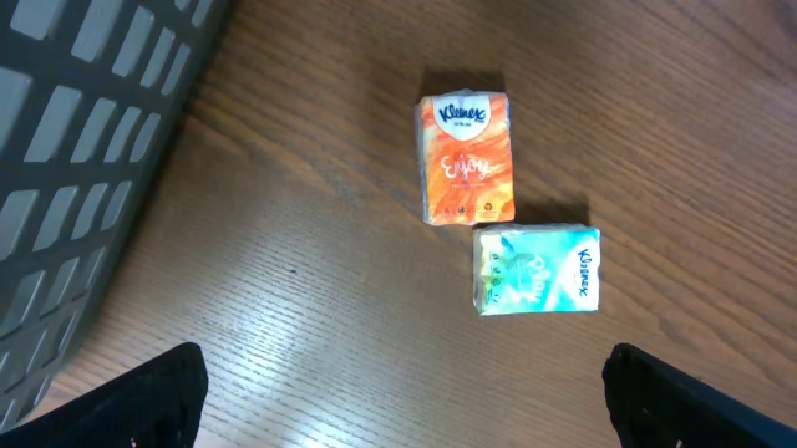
Question: To grab the green packet at (536, 260), should the gripper move toward the right or left side of the image?
Answer: right

Question: Sorting by position in the frame with the lowest in the image listed first, which of the orange Kleenex pack or the green packet at (536, 260) comes first?
Answer: the green packet

Question: Would pulling the green packet at (536, 260) to the left bring it closer to the centre of the photo?
Answer: yes

